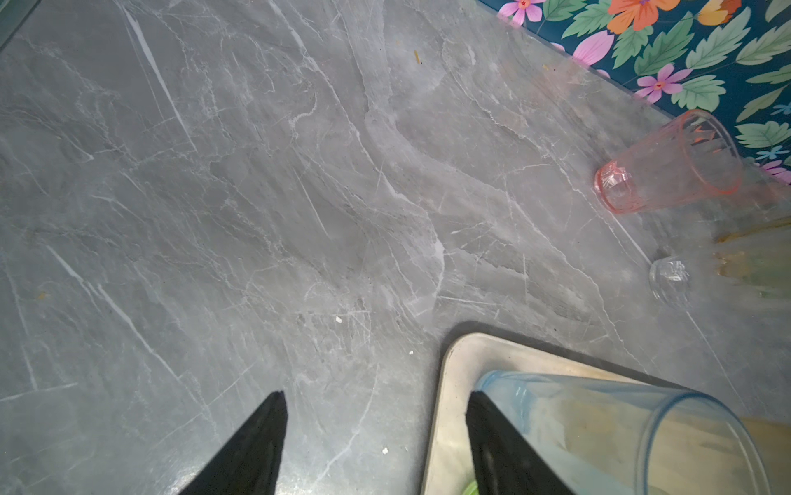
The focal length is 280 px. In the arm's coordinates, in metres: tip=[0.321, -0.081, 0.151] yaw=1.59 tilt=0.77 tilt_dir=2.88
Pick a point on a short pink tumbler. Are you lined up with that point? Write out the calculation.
Short pink tumbler: pixel (682, 167)
Going straight down, the gripper lands at: (330, 365)
Gap right in the picture: about 0.310 m
Gap up in the picture: about 0.162 m
Picture right, in the arm's axes = (cos(yaw), sin(yaw)) = (cos(1.59), sin(1.59)) = (-0.019, 1.000)
Picture up, in the arm's axes = (-sin(yaw), cos(yaw)) = (-1.000, -0.019)
Move = gap right * picture right + gap up * picture up = 0.310 * (-0.019, 1.000) + 0.162 * (-1.000, -0.019) = (-0.168, 0.307) m
New position = tip + move = (0.321, -0.081) + (-0.168, 0.307) = (0.153, 0.226) m
Distance to move = sqrt((-0.168)^2 + 0.307^2) = 0.350 m
Lined up (within 0.02 m)? 0.350 >= 0.02, so no
